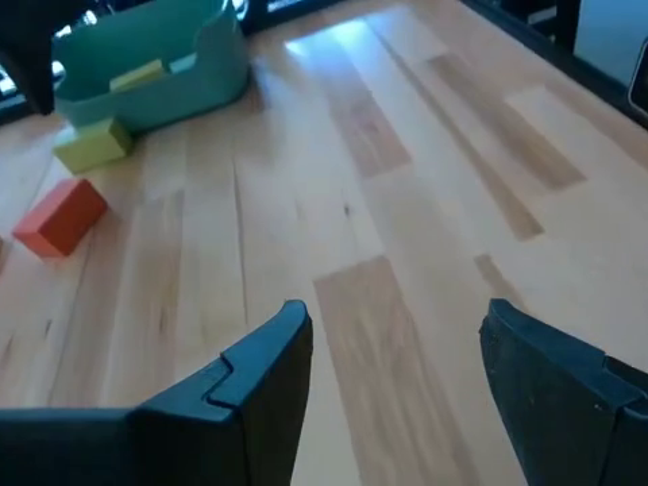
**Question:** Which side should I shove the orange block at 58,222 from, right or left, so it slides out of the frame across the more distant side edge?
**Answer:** Left.

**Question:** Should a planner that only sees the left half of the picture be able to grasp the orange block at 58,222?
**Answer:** Yes.

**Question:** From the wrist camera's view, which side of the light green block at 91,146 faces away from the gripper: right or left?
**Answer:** Left.

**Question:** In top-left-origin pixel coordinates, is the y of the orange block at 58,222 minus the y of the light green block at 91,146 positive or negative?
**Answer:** Positive.

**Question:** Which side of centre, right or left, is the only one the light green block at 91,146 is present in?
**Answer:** Left.

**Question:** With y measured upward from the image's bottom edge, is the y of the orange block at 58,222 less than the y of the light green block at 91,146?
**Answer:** Yes.

